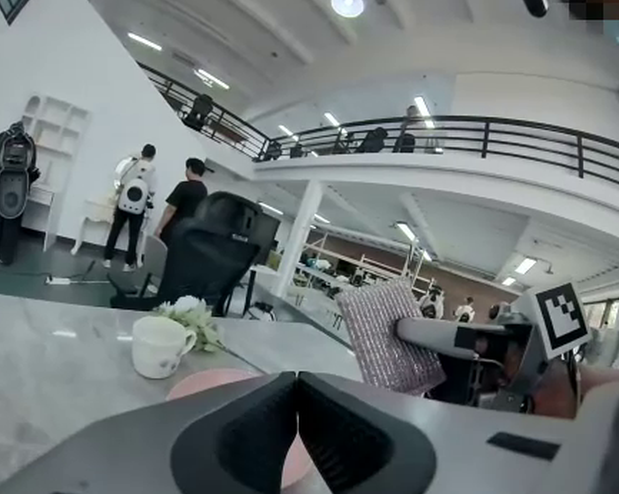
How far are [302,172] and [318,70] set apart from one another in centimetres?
232.7

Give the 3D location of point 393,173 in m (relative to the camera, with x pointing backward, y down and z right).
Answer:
(-2.999, -1.075, 1.221)

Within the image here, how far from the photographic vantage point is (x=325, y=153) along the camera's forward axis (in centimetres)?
439.1

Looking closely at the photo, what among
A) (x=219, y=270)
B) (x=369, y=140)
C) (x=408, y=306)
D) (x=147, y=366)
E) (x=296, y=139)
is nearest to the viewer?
(x=408, y=306)

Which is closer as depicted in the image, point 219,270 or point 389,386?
point 389,386

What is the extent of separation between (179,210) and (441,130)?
3.681m

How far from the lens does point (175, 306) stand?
18.72 inches

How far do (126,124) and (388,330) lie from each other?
3909 millimetres

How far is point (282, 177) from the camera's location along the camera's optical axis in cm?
453.1

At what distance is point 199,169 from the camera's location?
2175mm

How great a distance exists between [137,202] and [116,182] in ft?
2.259

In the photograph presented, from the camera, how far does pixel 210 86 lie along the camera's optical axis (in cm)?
419.7

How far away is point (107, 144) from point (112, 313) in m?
3.316

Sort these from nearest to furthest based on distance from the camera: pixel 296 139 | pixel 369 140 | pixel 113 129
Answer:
pixel 113 129 → pixel 369 140 → pixel 296 139

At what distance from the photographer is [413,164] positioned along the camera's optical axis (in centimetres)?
275.5

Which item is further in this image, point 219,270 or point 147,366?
point 219,270

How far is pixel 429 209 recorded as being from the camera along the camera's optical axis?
11.911ft

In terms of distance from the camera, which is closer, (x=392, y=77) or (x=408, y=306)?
(x=408, y=306)

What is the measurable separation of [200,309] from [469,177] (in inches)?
120.70

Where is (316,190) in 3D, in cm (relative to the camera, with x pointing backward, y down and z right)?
(-388.7, -102.7, 13.5)

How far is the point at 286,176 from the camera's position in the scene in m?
4.474

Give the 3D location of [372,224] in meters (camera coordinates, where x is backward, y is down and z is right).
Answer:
(-5.187, -0.548, 1.528)

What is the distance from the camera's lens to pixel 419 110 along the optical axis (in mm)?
3357
